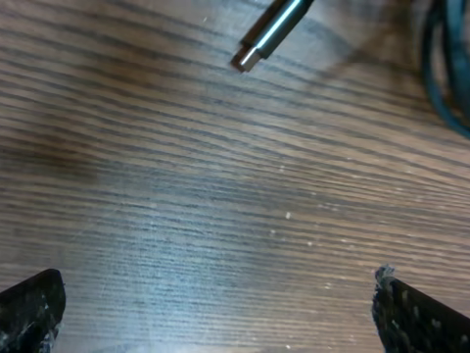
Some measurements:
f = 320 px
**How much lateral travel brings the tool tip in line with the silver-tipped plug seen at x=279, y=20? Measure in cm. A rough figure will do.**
Right: 2 cm.

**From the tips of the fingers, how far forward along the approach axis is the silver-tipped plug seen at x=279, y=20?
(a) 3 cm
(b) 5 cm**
b

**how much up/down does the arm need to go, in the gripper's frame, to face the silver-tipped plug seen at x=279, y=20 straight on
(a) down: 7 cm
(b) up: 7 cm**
b

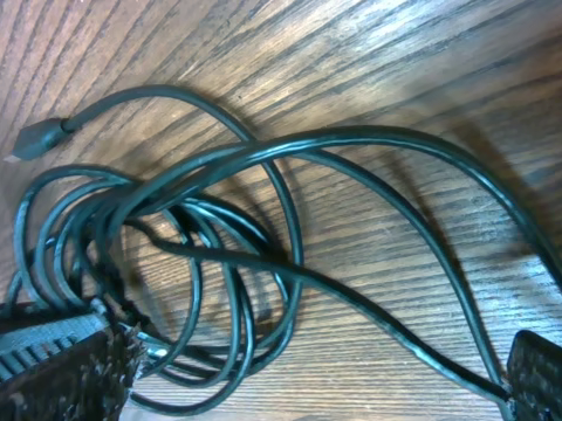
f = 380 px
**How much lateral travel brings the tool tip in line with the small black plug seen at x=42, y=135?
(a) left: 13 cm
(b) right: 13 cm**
a

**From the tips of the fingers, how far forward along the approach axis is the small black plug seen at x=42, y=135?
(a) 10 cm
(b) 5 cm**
a

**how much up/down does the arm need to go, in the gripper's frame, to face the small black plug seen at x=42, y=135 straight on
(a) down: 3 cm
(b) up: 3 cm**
b

